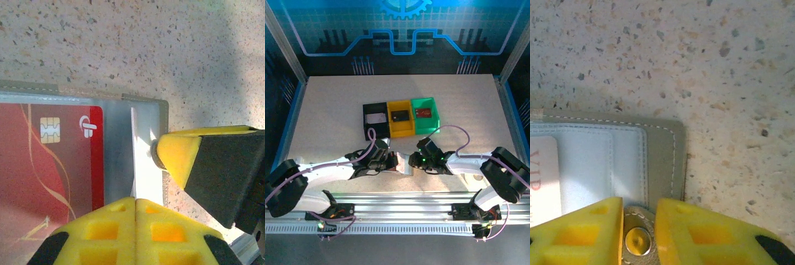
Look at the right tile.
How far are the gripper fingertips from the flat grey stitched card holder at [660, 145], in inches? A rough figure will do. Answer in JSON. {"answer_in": 1}
